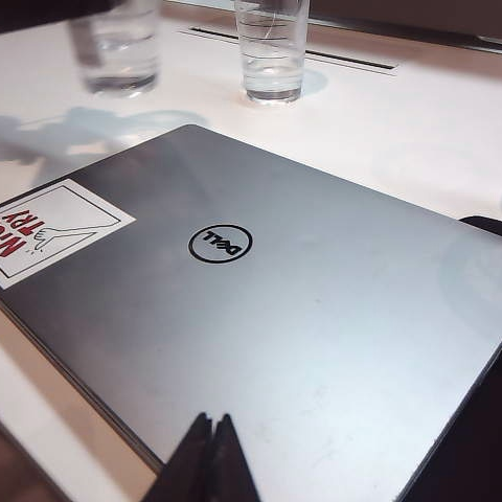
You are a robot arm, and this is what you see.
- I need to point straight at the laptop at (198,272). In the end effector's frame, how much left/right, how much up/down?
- Go 31 mm left and 72 mm down.
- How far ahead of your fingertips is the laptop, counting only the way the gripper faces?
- 163 mm or so.
